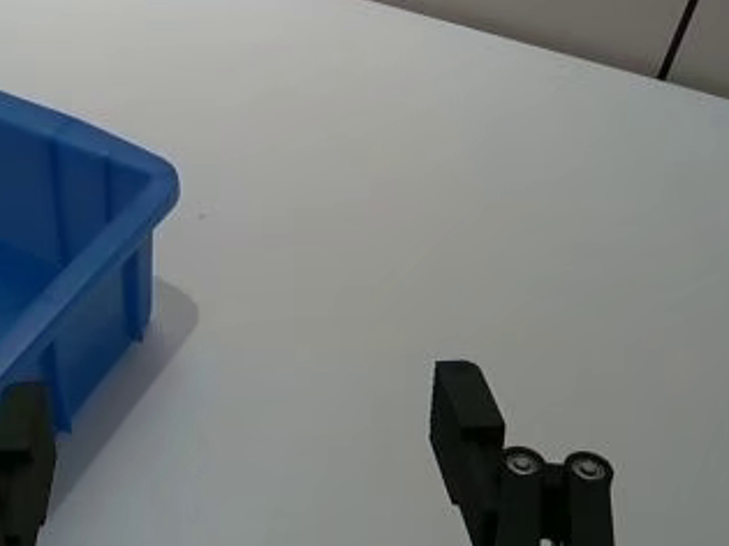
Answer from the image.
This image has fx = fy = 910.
1. Depth of point x=517, y=202 from the viewer? No need to be exact.
44 cm
2. Distance, point x=457, y=449 to point x=517, y=202? No need to be exact.
29 cm
3. Where along the depth axis is point x=507, y=209, counting from the camera? No need to be exact.
43 cm
4. What's the camera's distance to point x=47, y=436? No need to be exact.
16 cm
